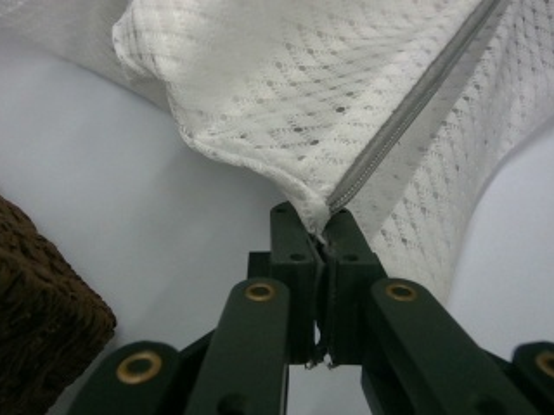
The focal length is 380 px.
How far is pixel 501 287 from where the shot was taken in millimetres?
144

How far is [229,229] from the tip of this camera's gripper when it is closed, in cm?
5.3

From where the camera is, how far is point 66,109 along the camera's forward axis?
0.624ft

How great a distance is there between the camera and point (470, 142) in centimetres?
14.0

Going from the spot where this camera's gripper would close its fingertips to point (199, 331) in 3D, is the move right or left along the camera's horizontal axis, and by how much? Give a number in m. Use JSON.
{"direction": "left", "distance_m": 0.038}

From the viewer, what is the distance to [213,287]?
14.5cm

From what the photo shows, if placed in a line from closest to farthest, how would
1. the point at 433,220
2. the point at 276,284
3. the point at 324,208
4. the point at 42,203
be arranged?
the point at 276,284 → the point at 324,208 → the point at 433,220 → the point at 42,203

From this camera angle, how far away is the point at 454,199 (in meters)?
0.132

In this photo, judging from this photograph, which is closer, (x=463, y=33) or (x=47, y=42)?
(x=463, y=33)

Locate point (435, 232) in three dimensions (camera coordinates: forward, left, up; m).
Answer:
(0.125, -0.053, -0.008)

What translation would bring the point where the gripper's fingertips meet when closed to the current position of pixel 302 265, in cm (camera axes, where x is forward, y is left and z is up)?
(-4.0, 0.5, -0.4)

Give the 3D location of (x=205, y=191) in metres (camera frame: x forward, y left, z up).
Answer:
(0.166, 0.032, 0.007)

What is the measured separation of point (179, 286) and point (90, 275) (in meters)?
0.036

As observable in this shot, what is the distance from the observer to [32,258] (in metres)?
0.113

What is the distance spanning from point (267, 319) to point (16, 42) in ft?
0.798

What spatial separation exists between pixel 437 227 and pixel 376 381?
72 mm

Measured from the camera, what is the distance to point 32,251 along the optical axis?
11.5 cm

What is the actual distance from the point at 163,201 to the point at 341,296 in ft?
0.362

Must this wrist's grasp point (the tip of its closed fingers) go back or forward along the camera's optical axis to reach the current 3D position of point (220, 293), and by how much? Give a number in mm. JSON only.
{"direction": "forward", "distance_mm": 30}

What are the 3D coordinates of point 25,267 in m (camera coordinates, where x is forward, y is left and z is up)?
(0.090, 0.061, -0.014)

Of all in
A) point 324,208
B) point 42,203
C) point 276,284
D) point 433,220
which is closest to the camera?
point 276,284

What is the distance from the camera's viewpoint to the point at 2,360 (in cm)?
9.4

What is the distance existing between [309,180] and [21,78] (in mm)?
192

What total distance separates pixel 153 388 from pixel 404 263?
0.280 ft

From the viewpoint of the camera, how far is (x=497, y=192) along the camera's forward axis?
0.545ft

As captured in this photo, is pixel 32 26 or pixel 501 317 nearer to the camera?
pixel 501 317

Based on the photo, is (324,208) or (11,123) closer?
(324,208)
